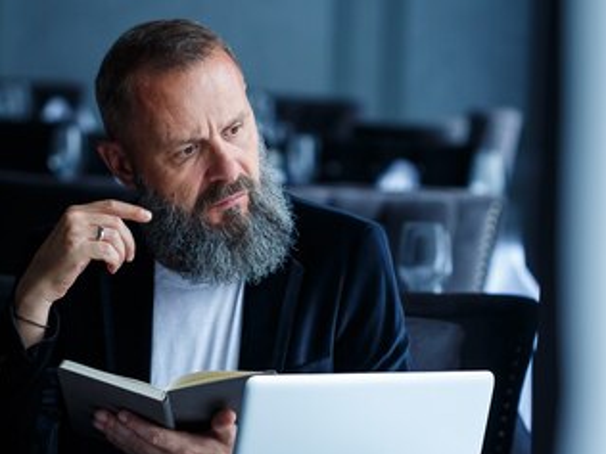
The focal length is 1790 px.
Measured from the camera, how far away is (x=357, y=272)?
7.48ft

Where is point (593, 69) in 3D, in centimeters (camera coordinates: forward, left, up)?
(127, -20, 11)

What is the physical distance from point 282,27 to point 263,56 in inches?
7.0

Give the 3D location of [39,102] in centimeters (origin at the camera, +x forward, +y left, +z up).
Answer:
(851, 125, 59)

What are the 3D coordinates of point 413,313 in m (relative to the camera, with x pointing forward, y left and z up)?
(2.58, -0.16, -0.12)

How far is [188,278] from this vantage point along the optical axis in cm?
227

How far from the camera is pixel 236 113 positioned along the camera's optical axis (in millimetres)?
2237

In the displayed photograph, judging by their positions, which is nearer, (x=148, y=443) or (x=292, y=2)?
(x=148, y=443)

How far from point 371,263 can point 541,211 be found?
962mm

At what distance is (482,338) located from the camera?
2.54 metres

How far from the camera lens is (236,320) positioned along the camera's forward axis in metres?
2.27

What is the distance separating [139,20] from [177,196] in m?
6.99

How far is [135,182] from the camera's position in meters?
2.35

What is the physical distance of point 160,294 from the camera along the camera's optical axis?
228 centimetres

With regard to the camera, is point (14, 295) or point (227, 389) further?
point (14, 295)

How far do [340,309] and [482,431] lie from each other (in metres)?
0.59

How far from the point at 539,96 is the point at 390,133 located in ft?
19.7

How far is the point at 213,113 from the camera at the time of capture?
7.31ft

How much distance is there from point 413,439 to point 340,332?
60 centimetres

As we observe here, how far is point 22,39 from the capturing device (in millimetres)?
9236

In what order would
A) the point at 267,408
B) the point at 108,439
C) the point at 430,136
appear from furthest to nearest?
1. the point at 430,136
2. the point at 108,439
3. the point at 267,408

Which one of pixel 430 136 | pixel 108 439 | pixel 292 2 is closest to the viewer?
pixel 108 439

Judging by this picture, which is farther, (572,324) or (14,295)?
(14,295)
